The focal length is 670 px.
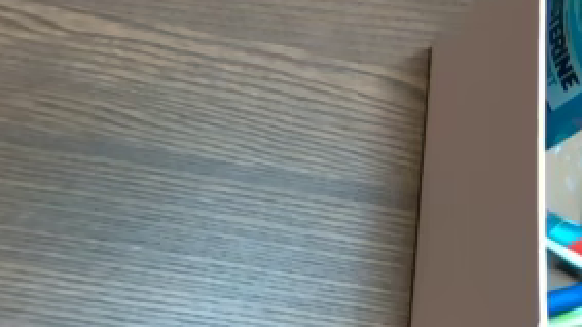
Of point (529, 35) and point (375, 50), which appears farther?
point (375, 50)

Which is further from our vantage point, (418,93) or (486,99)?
(418,93)

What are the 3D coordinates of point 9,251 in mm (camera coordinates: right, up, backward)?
(-125, -39, -284)

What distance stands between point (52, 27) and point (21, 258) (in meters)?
0.12

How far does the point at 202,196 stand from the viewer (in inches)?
12.64

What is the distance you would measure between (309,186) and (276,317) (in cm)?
6.9

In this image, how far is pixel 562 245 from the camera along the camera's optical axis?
0.34m

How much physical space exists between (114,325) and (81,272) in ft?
0.09

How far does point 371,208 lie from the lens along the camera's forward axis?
346mm

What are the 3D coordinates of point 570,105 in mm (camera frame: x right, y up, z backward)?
(120, 25, -303)

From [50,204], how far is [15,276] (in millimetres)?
36

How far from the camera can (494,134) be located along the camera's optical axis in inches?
11.91

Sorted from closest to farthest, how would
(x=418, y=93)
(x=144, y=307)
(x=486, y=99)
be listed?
(x=144, y=307) < (x=486, y=99) < (x=418, y=93)

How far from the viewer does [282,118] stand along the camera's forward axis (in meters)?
0.35

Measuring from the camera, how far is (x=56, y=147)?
30.9 cm

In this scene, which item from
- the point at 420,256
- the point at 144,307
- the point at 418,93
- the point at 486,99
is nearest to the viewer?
the point at 144,307

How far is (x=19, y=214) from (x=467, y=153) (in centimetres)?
20.9

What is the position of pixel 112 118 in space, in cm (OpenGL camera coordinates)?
(-8.8, 2.2, -32.3)

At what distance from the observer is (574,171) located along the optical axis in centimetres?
39.0

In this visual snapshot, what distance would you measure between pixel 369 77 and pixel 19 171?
19.2 cm

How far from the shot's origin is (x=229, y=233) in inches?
12.53

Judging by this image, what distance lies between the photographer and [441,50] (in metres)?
0.38
